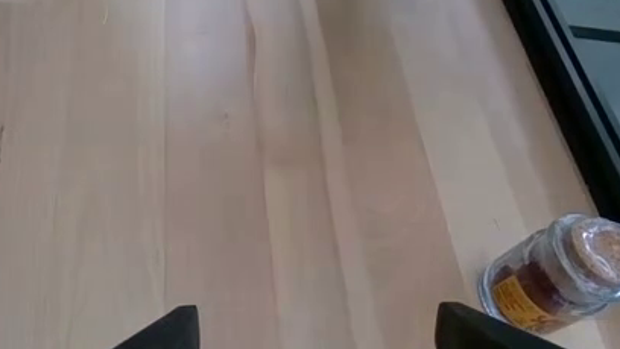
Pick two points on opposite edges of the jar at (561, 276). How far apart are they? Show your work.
Actual span ≈ 3.9 cm
Edge pixels: (538, 230), (581, 316)
Span in pixels = √((581 - 538)² + (316 - 230)²) = 96 px
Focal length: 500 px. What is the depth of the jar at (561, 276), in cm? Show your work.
Distance = focal length × actual span / span in pixels = 500 × 3.9 / 96 = 20.3 cm
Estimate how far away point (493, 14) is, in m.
0.352
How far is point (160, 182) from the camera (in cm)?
23.5
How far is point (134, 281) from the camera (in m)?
0.210
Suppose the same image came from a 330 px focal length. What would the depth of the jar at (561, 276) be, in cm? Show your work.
Distance = focal length × actual span / span in pixels = 330 × 3.9 / 96 = 13.4 cm
